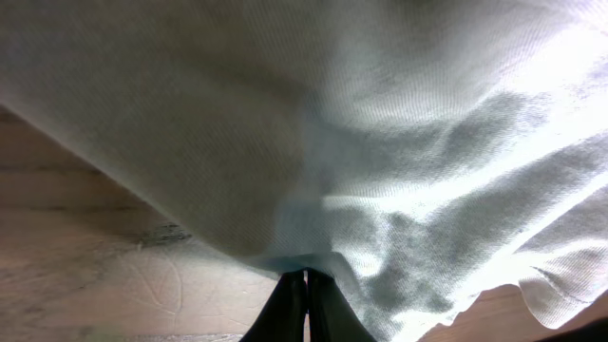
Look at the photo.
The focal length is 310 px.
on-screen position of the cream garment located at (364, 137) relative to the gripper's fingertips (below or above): above
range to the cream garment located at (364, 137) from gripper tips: 5.1 centimetres
